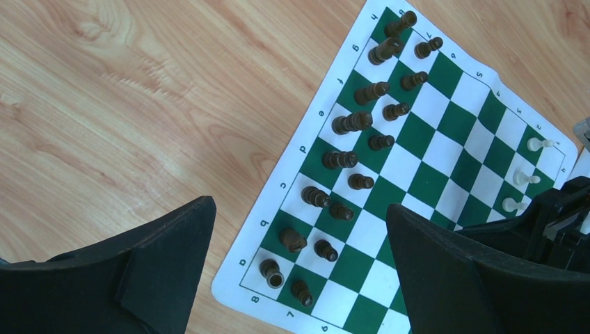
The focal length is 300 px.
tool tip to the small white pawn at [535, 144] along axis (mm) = 170
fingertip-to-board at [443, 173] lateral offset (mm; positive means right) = 150
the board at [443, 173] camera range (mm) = 316
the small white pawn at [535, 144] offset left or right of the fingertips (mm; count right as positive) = 273
